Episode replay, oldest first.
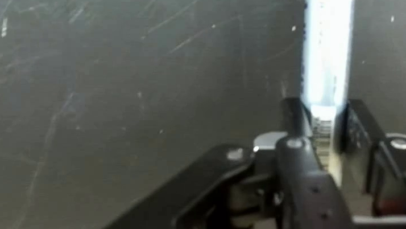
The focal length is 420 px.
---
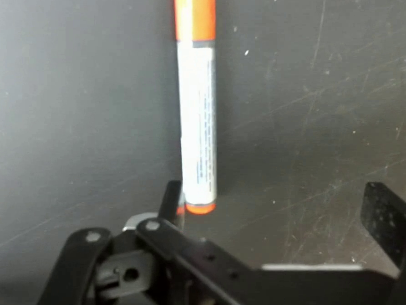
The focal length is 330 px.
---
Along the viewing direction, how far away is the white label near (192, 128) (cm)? 16.8 cm
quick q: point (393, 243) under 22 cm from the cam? yes
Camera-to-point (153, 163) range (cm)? 19.0 cm
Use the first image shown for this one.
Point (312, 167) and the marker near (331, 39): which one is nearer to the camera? point (312, 167)
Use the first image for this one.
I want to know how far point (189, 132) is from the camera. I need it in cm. 21.0 cm
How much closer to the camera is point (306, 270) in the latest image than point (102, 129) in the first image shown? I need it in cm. 11.6 cm
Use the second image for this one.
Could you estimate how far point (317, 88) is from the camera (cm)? 18.7 cm
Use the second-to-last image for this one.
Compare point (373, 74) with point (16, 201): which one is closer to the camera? point (373, 74)
